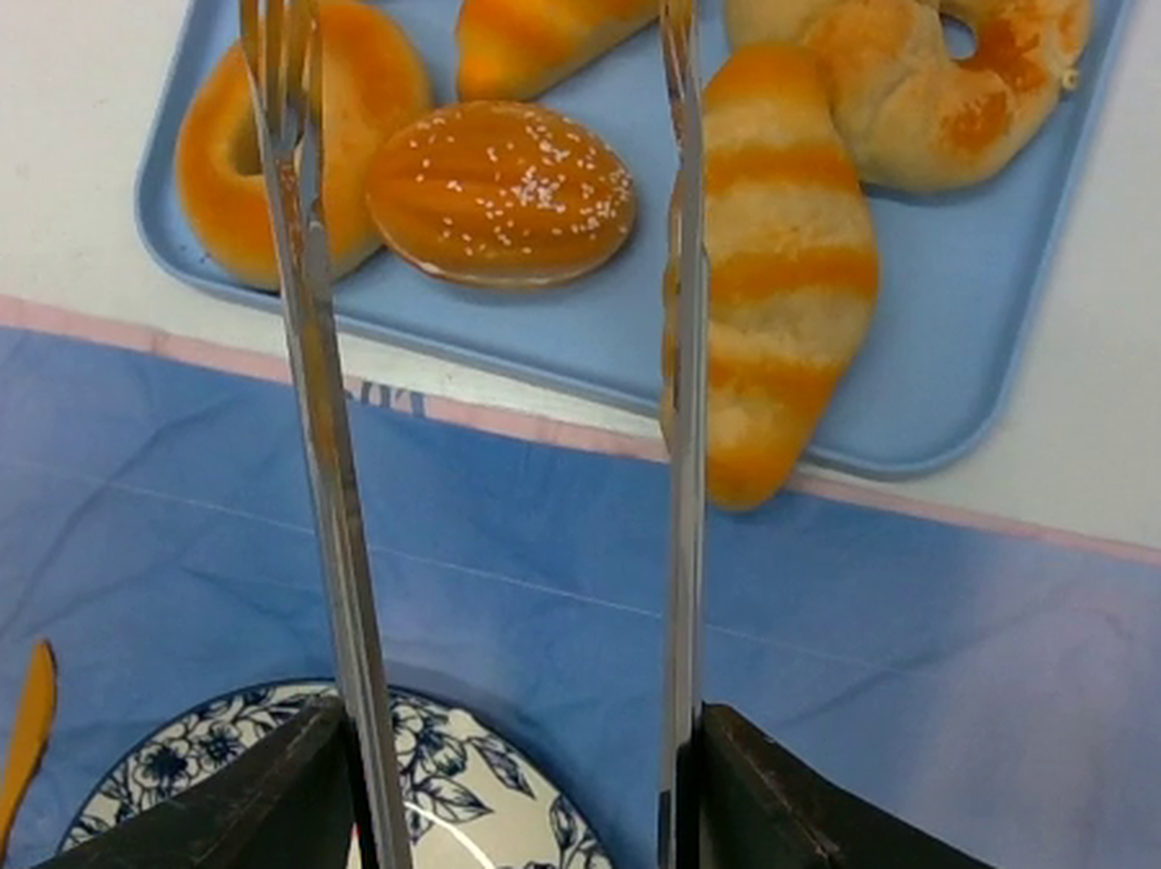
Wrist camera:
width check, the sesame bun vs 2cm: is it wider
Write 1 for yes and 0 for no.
1
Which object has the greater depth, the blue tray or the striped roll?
blue tray
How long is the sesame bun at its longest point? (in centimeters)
8.4
